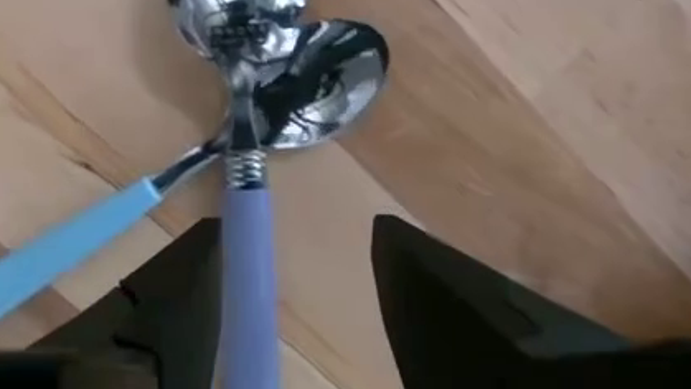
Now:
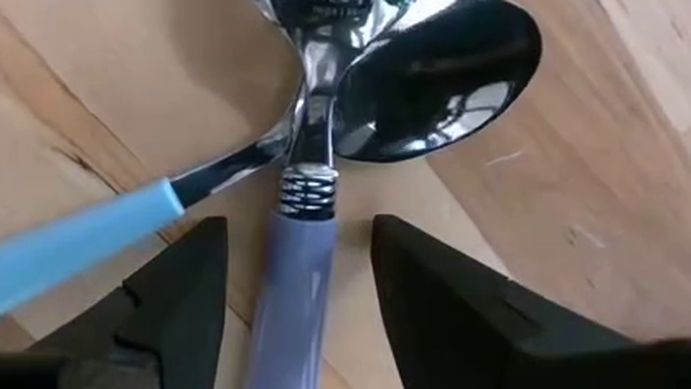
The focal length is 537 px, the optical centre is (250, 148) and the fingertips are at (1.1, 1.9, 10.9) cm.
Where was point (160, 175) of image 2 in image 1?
[141, 169]
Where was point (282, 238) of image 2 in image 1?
[230, 205]
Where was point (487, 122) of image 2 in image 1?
[363, 110]
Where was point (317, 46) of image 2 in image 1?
[238, 67]
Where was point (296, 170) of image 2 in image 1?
[235, 154]
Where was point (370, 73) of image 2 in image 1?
[276, 81]
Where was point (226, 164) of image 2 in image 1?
[188, 159]
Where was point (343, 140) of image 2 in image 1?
[266, 131]
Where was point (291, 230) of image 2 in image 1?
[238, 198]
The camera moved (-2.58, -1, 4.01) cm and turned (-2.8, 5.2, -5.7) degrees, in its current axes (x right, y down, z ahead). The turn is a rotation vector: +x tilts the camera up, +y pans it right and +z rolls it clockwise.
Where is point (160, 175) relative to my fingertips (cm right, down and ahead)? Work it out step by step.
Same point in image 1: (141, 169)
Lens distortion: small
Without the rotation = (141, 169) rotated by (2.8, -5.2, 5.7) degrees = (89, 129)
Disparity in x = 89 − 160 = -71 px
Pixels from centre = 89 − 250 = -161 px
Depth = (focal length × move right − pixels from centre × move ahead) / disparity = (537 × (-2.58) − (-161) × 4.01) / (-71) = (-1385.46 − (-645.61)) / (-71) = -739.85 / (-71) = 10.4 cm
Right of the camera = (x − centre x) × depth / focal length = (160 − 250) × 10.4 / 537 = -1.7 cm
Down from the camera = (y − centre y) × depth / focal length = (175 − 148) × 10.4 / 537 = 0.5 cm
Offset = (right, down, depth) − fingertips = (-1.7, 0.5, 10.4) − (1.1, 1.9, 10.9) = (-2.8, -1.4, -0.5) cm
Between the fingers? maybe
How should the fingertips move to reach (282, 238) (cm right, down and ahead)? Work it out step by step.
Same point in image 1: (230, 205)
Lens distortion: small
Without the rotation = (230, 205) rotated by (2.8, -5.2, 5.7) degrees = (177, 174)
Disparity in x = 177 − 282 = -105 px
Pixels from centre = 177 − 250 = -73 px
Depth = (focal length × move right − pixels from centre × move ahead) / disparity = (537 × (-2.58) − (-73) × 4.01) / (-105) = (-1385.46 − (-292.73)) / (-105) = -1092.73 / (-105) = 10.4 cm
Right of the camera = (x − centre x) × depth / focal length = (282 − 250) × 10.4 / 537 = 0.6 cm
Down from the camera = (y − centre y) × depth / focal length = (238 − 148) × 10.4 / 537 = 1.7 cm
Offset = (right, down, depth) − fingertips = (0.6, 1.7, 10.4) − (1.1, 1.9, 10.9) = (-0.5, -0.2, -0.5) cm
Between the fingers? yes
